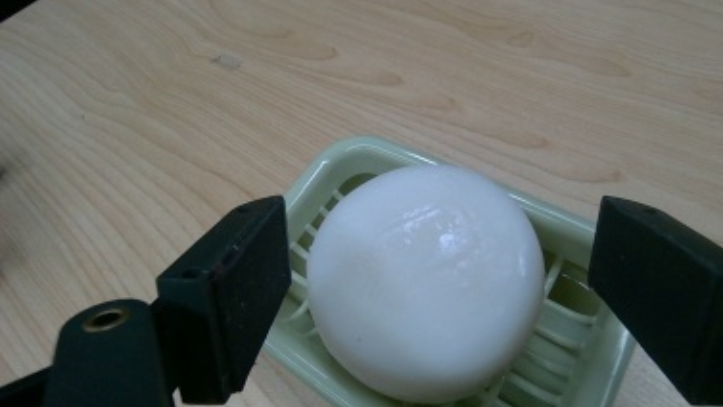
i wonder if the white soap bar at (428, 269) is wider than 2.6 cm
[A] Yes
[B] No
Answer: A
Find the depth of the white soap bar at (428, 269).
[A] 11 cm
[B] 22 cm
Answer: A
